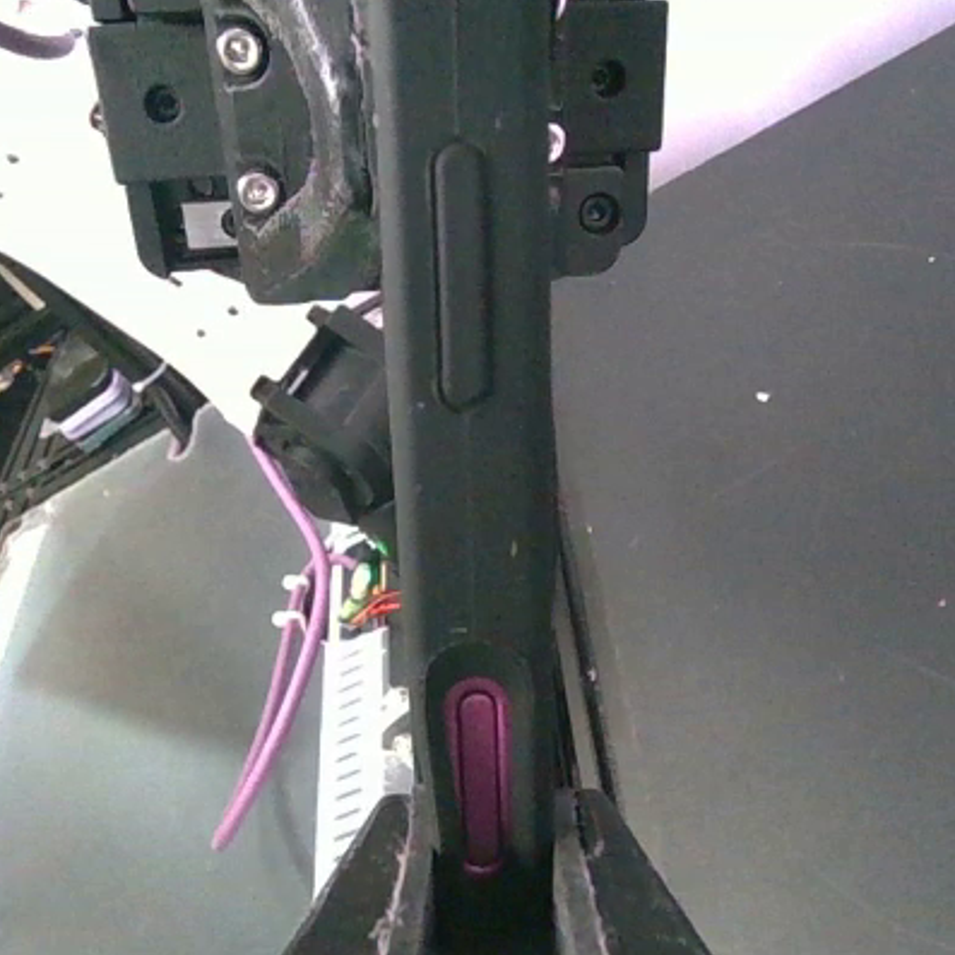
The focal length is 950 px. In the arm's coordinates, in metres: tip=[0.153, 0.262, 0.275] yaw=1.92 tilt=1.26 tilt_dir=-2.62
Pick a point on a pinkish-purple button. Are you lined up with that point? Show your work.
Pinkish-purple button: pixel (475, 773)
Going straight down, the gripper lands at: (491, 843)
Offset right in the picture ≈ 0.008 m
Offset up in the picture ≈ -0.003 m
Picture right, in the arm's axes = (cos(yaw), sin(yaw)) = (cos(1.92), sin(1.92)) = (-0.342, 0.940)
Picture up, in the arm's axes = (-sin(yaw), cos(yaw)) = (-0.940, -0.342)
Move = offset right · picture right + offset up · picture up = 0.008 · (-0.342, 0.940) + (-0.003) · (-0.940, -0.342) = (0.000, 0.009) m
Goal = tip + move = (0.153, 0.262) + (0.000, 0.009) = (0.153, 0.271) m
Distance to move = √(0.000² + 0.009²) = 0.009 m
Lined up (within 0.02 m)? 0.009 < 0.02, so yes
